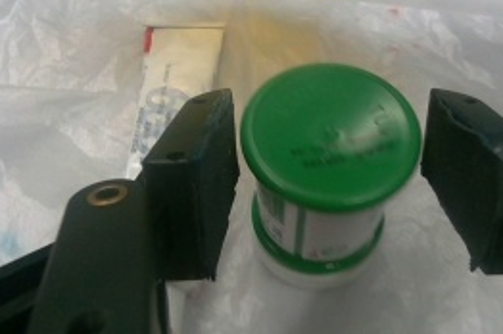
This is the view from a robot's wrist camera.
Seen from the camera, which direction should I sweep my arm to get from the green-lidded jar over to the flat cream tube: right or left?
left

Adding atmospheric haze in post, where far objects fade toward gray, which of the flat cream tube or the green-lidded jar would keep more of its original color?
the green-lidded jar

Would shoving the green-lidded jar rightward bring it closer to the middle of the picture?
no

If the green-lidded jar were perfectly sharp in this shot, would any blur on the flat cream tube come from it being behind the focus or in front of the focus?
behind the focus

Tapping the flat cream tube on its left edge sends it which way, toward the centre or away from the centre of the image?
toward the centre

If a waterline drawn on the image rose steadily from its bottom edge, which of the green-lidded jar or the flat cream tube would it reach first?
the green-lidded jar

